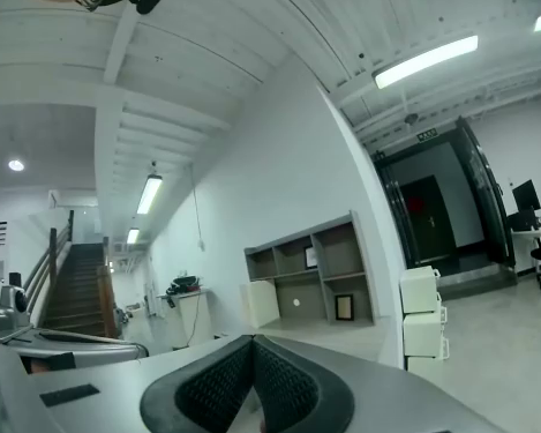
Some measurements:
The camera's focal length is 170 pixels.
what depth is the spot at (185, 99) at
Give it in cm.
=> 143.4 cm
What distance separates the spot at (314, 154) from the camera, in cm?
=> 112.5 cm
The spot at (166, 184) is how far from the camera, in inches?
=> 103.2 in
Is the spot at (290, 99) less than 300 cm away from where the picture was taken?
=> Yes
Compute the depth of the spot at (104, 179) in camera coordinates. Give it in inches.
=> 67.0 in
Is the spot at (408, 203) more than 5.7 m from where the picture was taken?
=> No
